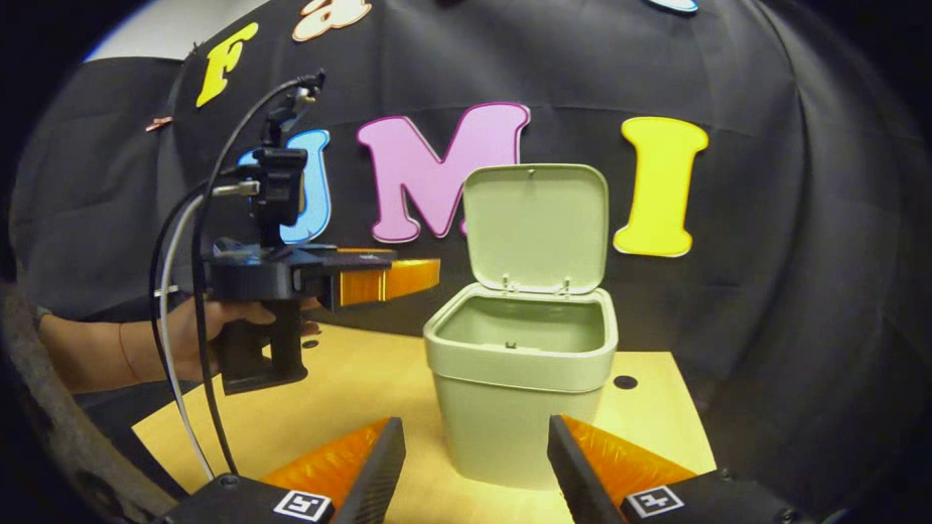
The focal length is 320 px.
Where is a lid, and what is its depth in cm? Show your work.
Position in the image: (533, 203)
Opposite edges: (468, 228), (607, 228)
Apparent size = 607 − 468 = 139 px
Real size ≈ 18.1 cm
Depth = focal length × real size / apparent size = 320 × 18.1 / 139 = 41.7 cm
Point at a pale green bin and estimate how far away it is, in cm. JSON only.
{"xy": [519, 337], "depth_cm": 48.7}
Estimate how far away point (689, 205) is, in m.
0.47
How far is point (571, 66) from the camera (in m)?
0.41
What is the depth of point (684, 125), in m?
0.40
